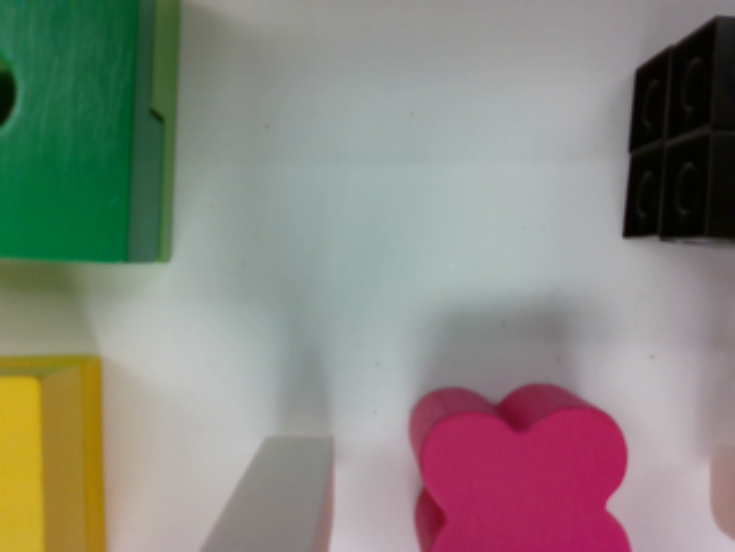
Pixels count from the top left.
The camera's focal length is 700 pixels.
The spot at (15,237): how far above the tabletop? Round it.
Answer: 3 cm
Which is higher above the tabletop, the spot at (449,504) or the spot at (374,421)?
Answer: The spot at (449,504)
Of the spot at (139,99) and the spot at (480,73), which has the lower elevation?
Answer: The spot at (480,73)
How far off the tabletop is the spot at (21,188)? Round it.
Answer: 3 cm
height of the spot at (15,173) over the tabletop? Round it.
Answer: 3 cm
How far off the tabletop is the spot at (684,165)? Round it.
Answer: 3 cm
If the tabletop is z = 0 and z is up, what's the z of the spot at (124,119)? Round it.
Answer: 3 cm
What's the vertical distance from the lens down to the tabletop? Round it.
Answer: 16 cm
